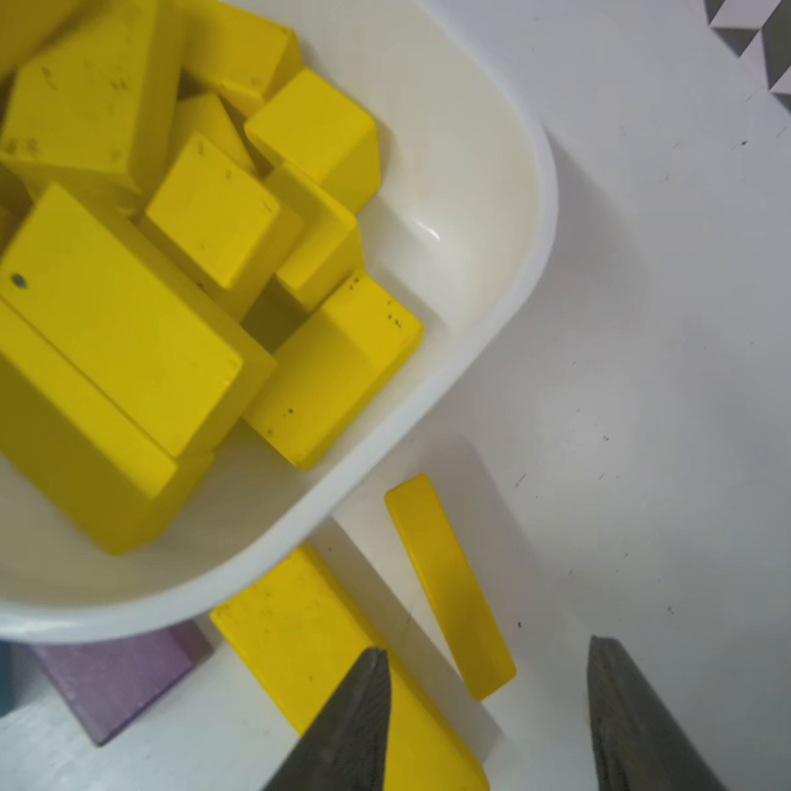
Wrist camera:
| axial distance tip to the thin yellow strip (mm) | 40 |
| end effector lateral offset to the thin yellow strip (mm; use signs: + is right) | -8 |
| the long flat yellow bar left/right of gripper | left |
